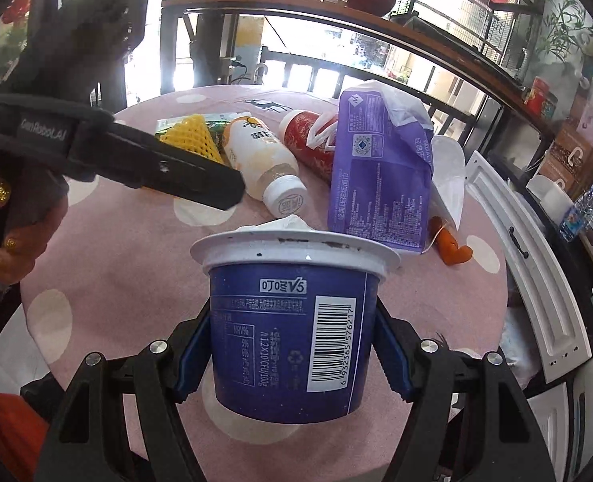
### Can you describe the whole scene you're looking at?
A gripper is holding a dark blue cup over a table with a pink dotted cover. Behind the cup are a bottle with a white cap, a purple package, a red item and some yellow netting. A railing and bright daylight are visible in the background, with a white cabinet door on the right.

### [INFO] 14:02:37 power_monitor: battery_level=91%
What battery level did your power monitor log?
91%

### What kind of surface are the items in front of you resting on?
They are on a table covered with a pink cloth with pale dots.

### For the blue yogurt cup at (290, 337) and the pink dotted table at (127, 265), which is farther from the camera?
Of the blue yogurt cup at (290, 337) and the pink dotted table at (127, 265), the camera is farther from the pink dotted table.

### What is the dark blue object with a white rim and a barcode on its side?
It is a plastic cup, like a yogurt cup, held between the gripper's jaws.

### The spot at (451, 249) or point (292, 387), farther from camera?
Of the spot at (451, 249) and point (292, 387), the one sitting further away is the spot at (451, 249).

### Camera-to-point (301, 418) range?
Measured from the camera, point (301, 418) is 7 cm away.

